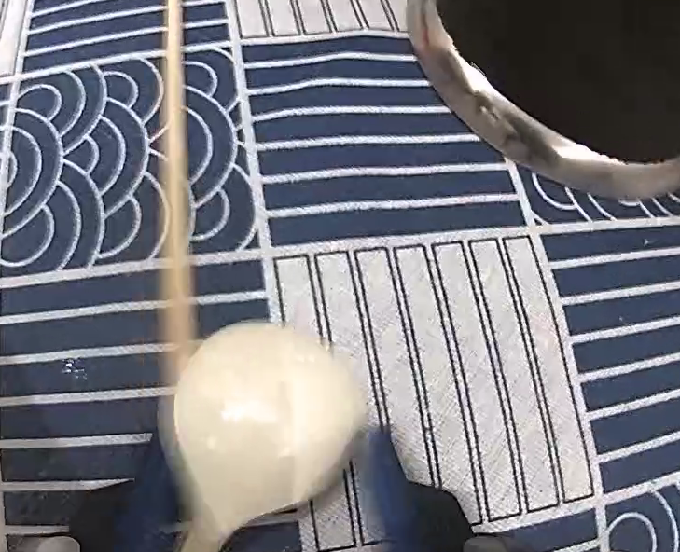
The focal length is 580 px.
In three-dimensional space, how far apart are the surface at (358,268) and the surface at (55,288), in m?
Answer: 0.078 m
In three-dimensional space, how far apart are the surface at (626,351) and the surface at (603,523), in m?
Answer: 0.046 m
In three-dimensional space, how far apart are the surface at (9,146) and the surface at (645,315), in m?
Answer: 0.194 m
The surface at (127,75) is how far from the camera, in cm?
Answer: Somewhere near 16.3 cm.
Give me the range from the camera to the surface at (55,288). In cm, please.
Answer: 13.5 cm.
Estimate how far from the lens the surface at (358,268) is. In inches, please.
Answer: Its depth is about 5.7 in.
